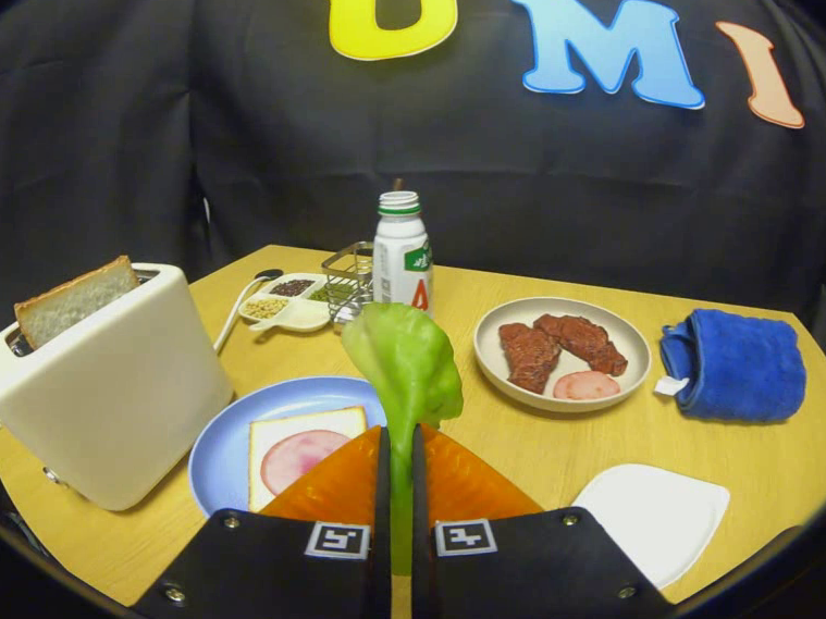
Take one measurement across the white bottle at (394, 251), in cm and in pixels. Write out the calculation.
True size ≈ 5.5 cm
Edge pixels: (372, 250), (431, 253)
Apparent size = √((431 - 372)² + (253 - 250)²) = 59 px
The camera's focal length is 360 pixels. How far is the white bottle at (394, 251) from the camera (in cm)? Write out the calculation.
Distance from the camera = focal length · true size / apparent size = 360 · 5.5 / 59 = 33.6 cm
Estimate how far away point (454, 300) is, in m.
0.538
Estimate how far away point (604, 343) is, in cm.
35.5
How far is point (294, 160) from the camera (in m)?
0.693
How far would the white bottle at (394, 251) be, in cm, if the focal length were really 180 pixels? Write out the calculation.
Distance from the camera = focal length · true size / apparent size = 180 · 5.5 / 59 = 16.8 cm
